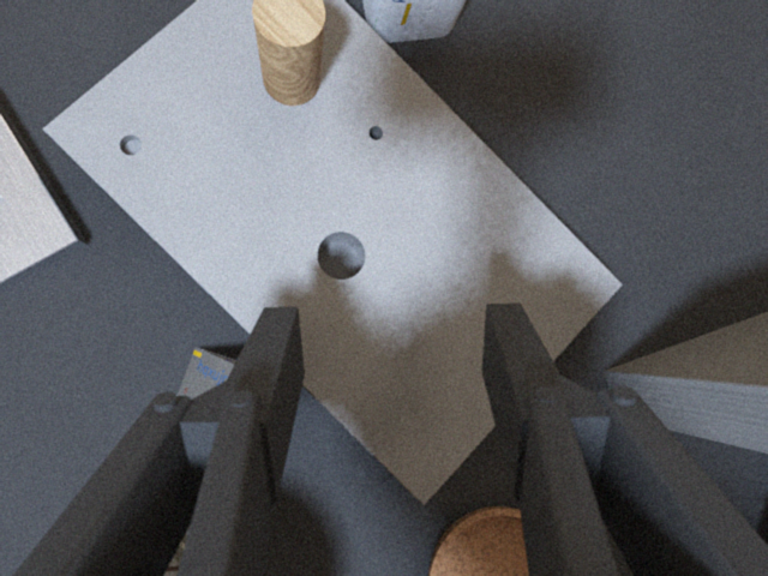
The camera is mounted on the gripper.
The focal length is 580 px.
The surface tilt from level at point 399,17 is 90°.
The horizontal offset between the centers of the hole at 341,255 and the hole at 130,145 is 3 in.
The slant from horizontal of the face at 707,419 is 90°.
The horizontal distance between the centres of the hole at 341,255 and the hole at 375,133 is 2 in.
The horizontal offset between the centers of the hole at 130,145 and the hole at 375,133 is 3 in.
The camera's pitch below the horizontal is 80°.
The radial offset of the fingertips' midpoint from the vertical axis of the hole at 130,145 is 4 in.
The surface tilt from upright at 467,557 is 90°.
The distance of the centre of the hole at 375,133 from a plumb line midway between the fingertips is 3 in.
